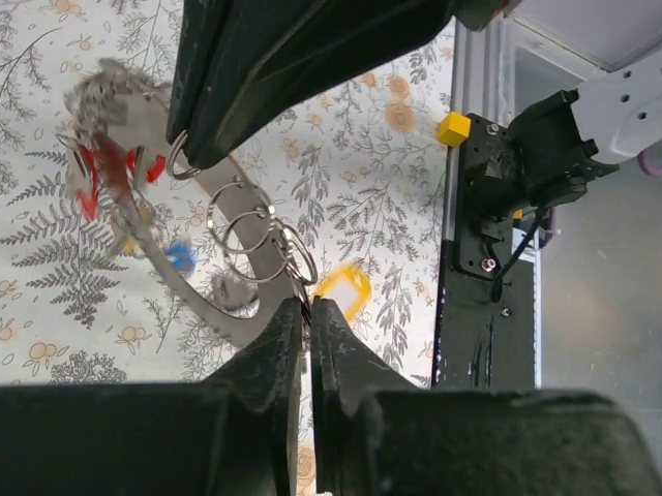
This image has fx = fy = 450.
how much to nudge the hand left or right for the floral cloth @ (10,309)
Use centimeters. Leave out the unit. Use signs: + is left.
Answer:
+21.5
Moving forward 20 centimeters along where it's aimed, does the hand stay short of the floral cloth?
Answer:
No
